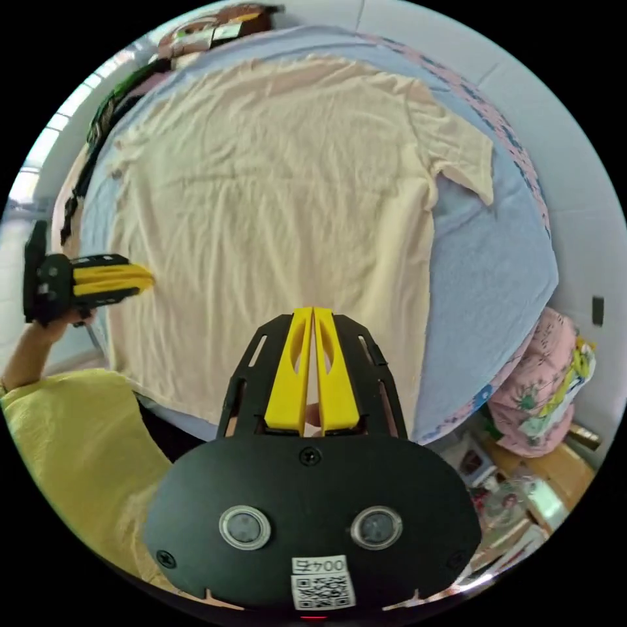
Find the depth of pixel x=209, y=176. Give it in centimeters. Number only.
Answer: 20.6
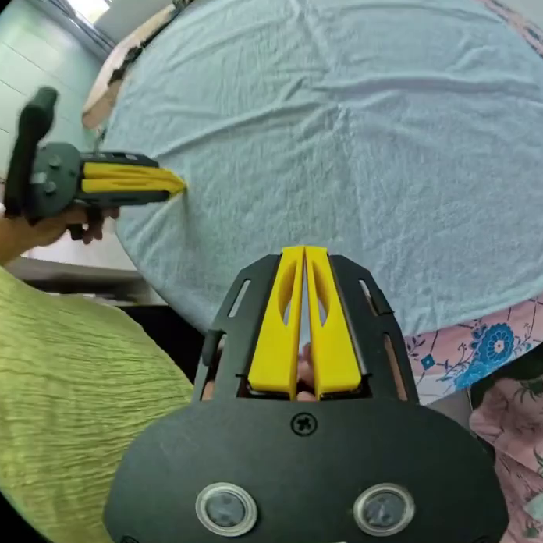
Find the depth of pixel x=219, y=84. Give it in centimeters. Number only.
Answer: 30.6
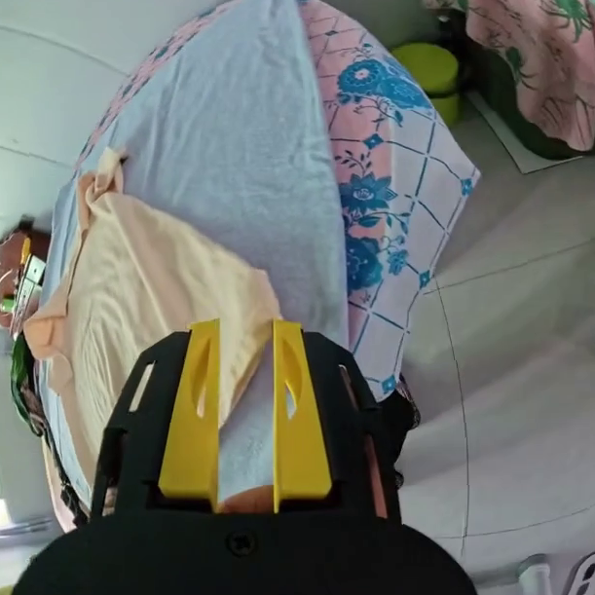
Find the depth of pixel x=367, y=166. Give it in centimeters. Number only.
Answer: 21.6
